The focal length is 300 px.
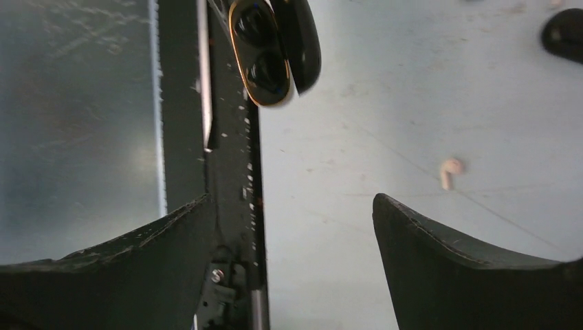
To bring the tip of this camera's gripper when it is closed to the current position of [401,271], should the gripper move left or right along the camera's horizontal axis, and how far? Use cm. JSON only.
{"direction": "right", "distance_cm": 4.0}

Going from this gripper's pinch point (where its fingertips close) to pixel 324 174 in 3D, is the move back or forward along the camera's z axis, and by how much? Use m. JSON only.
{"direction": "forward", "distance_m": 0.177}

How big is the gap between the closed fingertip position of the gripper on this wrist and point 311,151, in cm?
18.5

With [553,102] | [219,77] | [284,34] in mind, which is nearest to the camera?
[284,34]

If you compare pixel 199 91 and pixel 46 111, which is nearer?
pixel 199 91

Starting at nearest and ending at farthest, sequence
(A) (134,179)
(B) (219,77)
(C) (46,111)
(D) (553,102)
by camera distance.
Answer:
(D) (553,102)
(B) (219,77)
(A) (134,179)
(C) (46,111)

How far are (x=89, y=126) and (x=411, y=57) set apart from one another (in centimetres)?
42.5

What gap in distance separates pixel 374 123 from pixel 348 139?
0.03m

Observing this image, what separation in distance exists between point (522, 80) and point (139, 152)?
437mm

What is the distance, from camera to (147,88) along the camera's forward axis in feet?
1.26

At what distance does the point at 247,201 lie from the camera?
0.35m

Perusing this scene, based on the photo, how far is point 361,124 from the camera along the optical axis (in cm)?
31.6

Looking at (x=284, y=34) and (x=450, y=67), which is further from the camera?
(x=450, y=67)

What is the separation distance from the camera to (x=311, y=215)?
330mm

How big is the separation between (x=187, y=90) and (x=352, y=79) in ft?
0.66

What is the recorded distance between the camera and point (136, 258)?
0.08 meters

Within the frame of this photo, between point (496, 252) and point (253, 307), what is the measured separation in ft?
1.05

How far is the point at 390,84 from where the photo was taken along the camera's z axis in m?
0.31

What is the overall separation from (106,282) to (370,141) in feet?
0.92

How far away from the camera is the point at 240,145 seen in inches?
13.79

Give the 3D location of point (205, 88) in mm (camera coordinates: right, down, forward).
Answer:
(-108, -94, 361)

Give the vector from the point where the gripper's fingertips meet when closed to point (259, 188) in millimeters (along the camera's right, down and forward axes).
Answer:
(-40, 9, 198)

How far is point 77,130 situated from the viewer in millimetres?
415

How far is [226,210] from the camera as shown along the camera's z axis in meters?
0.35

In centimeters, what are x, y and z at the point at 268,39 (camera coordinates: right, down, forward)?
(-1.2, -5.7, 13.4)

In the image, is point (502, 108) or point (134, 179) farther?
point (134, 179)

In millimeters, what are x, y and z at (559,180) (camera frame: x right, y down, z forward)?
(245, 14, 269)
